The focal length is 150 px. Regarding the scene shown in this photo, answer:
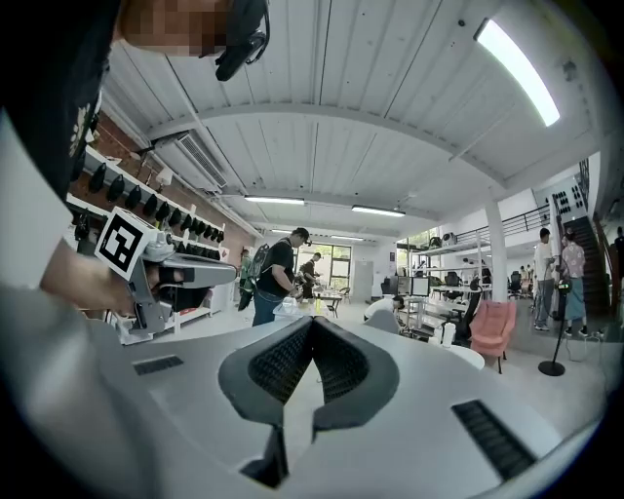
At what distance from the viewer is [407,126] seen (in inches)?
49.16

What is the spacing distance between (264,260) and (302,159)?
67.35 inches

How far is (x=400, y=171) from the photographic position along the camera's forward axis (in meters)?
2.09

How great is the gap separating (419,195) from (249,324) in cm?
446.1

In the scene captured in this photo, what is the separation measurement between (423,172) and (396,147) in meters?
0.78

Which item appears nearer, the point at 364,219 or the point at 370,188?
the point at 370,188

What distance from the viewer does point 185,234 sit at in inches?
74.30

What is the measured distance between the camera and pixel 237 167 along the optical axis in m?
2.42

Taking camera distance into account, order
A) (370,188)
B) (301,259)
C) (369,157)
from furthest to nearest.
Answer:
(301,259)
(370,188)
(369,157)

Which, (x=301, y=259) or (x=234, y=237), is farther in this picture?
(x=301, y=259)

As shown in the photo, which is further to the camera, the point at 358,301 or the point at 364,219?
the point at 358,301

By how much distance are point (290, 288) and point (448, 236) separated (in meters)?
3.56

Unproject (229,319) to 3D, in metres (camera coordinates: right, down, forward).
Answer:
(-1.796, 1.581, 2.749)

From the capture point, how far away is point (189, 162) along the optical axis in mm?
1751

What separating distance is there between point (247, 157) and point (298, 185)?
45.93 inches

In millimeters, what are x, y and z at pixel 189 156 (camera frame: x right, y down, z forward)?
(-1857, -1347, 1636)

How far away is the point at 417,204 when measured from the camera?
2.99m

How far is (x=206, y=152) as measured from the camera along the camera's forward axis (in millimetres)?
1895

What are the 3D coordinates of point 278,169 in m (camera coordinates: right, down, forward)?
(-0.630, -1.393, 2.471)

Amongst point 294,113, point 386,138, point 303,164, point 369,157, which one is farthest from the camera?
point 303,164

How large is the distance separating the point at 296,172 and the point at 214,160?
61.03 inches

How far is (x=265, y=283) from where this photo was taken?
1.52 metres

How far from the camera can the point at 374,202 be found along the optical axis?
3.23 meters
